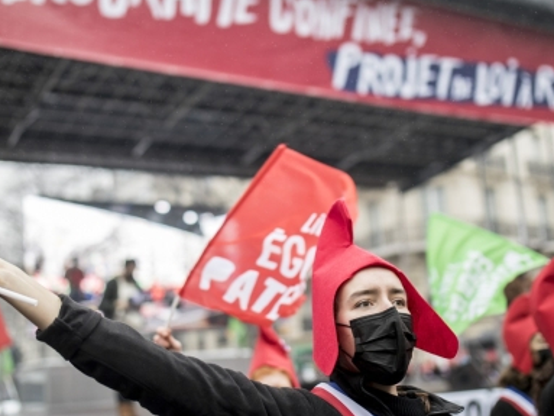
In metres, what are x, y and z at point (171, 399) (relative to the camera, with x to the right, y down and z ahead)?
(-0.22, 0.40, 1.57)

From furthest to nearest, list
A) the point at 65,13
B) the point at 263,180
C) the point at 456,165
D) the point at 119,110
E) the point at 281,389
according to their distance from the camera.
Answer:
the point at 456,165
the point at 119,110
the point at 65,13
the point at 263,180
the point at 281,389

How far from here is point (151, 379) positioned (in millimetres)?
1553

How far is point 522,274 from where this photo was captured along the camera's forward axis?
5560mm

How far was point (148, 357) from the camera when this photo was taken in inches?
61.6

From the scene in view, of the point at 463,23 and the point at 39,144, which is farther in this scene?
the point at 39,144

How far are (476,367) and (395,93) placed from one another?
9115 millimetres

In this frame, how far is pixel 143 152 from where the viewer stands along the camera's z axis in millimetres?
13467

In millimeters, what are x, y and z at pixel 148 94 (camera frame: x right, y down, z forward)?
(-2007, -1759, 11764)

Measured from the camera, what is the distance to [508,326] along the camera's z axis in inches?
173

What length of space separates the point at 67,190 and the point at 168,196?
356 cm

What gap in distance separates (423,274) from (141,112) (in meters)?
21.8

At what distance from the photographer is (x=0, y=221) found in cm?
2908

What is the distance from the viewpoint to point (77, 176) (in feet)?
85.5

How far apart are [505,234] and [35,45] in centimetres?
2997

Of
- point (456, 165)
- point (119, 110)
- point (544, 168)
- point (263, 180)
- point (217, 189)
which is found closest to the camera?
point (263, 180)

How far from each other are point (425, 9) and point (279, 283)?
6609mm

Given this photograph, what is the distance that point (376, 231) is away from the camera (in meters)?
33.2

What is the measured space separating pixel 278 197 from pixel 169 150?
1010cm

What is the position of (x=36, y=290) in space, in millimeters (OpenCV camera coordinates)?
(-502, 172, 1573)

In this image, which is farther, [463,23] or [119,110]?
[119,110]

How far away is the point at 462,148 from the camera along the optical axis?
49.6 feet
